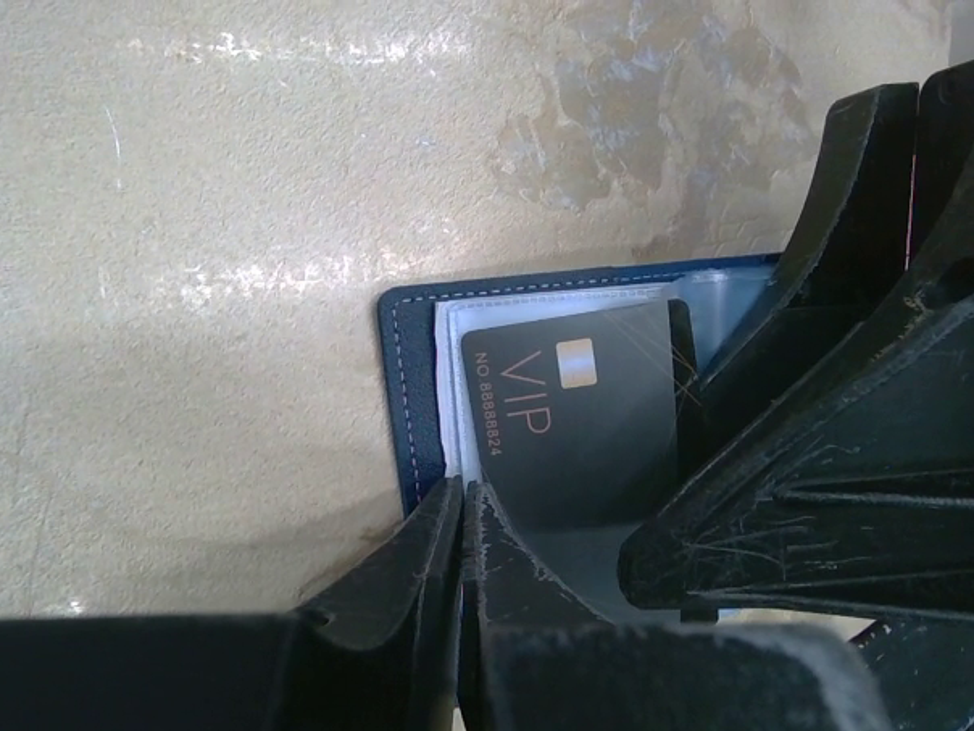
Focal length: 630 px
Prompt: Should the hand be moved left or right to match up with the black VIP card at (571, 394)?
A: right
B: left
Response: A

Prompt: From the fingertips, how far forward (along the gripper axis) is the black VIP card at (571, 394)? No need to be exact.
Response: 2 cm

